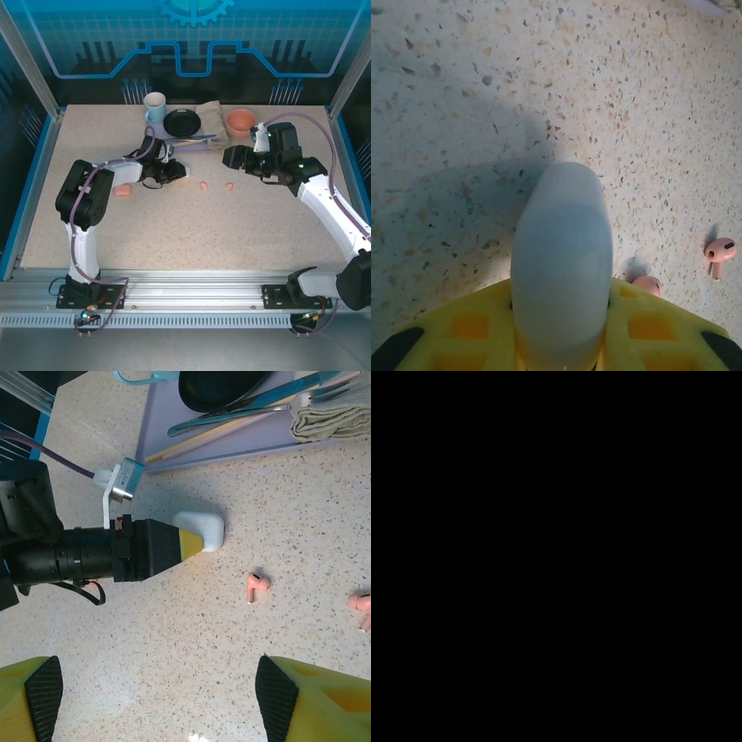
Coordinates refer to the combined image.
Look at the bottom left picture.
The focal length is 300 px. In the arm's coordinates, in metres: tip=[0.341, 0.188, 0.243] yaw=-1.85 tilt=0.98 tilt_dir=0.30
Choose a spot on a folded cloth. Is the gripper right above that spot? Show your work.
Folded cloth: pixel (338, 420)
Spot straight below the gripper: (326, 659)
Gap right in the picture ≈ 0.051 m
Gap up in the picture ≈ 0.195 m
Picture right, in the arm's axes = (cos(yaw), sin(yaw)) = (cos(-1.85), sin(-1.85)) = (-0.276, -0.961)
Picture up, in the arm's axes = (-sin(yaw), cos(yaw)) = (0.961, -0.276)
Move = gap right × picture right + gap up × picture up = 0.051 × (-0.276, -0.961) + 0.195 × (0.961, -0.276) = (0.173, -0.103) m
Goal = tip + move = (0.341, 0.188) + (0.173, -0.103) = (0.514, 0.085) m
Distance to move = √(0.173² + (-0.103)²) = 0.201 m
Lined up (within 0.02 m)? 0.201 ≥ 0.02, so no
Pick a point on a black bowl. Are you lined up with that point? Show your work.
Black bowl: pixel (222, 389)
Spot straight below the gripper: (326, 659)
Gap right in the picture ≈ -0.059 m
Gap up in the picture ≈ 0.325 m
Picture right, in the arm's axes = (cos(yaw), sin(yaw)) = (cos(-1.85), sin(-1.85)) = (-0.276, -0.961)
Picture up, in the arm's axes = (-sin(yaw), cos(yaw)) = (0.961, -0.276)
Move = gap right × picture right + gap up × picture up = -0.059 × (-0.276, -0.961) + 0.325 × (0.961, -0.276) = (0.329, -0.033) m
Goal = tip + move = (0.341, 0.188) + (0.329, -0.033) = (0.670, 0.155) m
Distance to move = √(0.329² + (-0.033)²) = 0.331 m
Lined up (within 0.02 m)? 0.331 ≥ 0.02, so no
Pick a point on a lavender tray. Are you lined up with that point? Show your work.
Lavender tray: pixel (164, 409)
Spot straight below the gripper: (326, 659)
Gap right in the picture ≈ -0.159 m
Gap up in the picture ≈ 0.361 m
Picture right, in the arm's axes = (cos(yaw), sin(yaw)) = (cos(-1.85), sin(-1.85)) = (-0.276, -0.961)
Picture up, in the arm's axes = (-sin(yaw), cos(yaw)) = (0.961, -0.276)
Move = gap right × picture right + gap up × picture up = -0.159 × (-0.276, -0.961) + 0.361 × (0.961, -0.276) = (0.391, 0.053) m
Goal = tip + move = (0.341, 0.188) + (0.391, 0.053) = (0.732, 0.241) m
Distance to move = √(0.391² + 0.053²) = 0.395 m
Lined up (within 0.02 m)? 0.395 ≥ 0.02, so no
